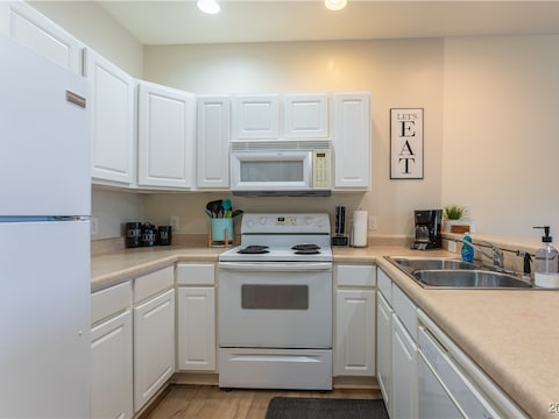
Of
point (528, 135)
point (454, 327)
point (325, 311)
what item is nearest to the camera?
point (454, 327)

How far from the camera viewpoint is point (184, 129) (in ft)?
7.98

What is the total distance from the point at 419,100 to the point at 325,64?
0.87 meters

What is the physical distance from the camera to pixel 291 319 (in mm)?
1953

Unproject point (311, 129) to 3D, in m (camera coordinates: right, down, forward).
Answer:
(0.26, -0.61, 2.30)

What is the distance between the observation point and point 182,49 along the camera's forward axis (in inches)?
109

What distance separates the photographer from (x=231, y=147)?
2341 mm

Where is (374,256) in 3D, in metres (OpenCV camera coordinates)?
(0.64, 0.31, 1.94)

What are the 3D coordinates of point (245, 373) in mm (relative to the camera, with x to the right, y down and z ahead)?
(-210, 1064, 2001)

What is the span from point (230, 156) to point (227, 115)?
34 cm

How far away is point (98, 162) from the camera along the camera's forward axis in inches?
72.5

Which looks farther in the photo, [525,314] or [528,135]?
[528,135]

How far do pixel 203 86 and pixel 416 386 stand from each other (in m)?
2.69

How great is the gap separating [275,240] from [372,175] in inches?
39.1

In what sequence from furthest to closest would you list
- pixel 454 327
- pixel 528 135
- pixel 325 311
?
pixel 528 135, pixel 325 311, pixel 454 327

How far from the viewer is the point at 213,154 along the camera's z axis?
2.46m

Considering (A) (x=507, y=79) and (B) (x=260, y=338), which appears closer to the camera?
(B) (x=260, y=338)

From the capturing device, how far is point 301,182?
2223 mm

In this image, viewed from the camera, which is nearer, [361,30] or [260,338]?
[260,338]

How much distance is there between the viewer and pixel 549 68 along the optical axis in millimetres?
2265

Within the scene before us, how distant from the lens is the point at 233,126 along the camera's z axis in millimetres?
2407

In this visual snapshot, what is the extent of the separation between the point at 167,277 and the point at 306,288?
0.88 meters

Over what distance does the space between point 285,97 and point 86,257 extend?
5.75 feet
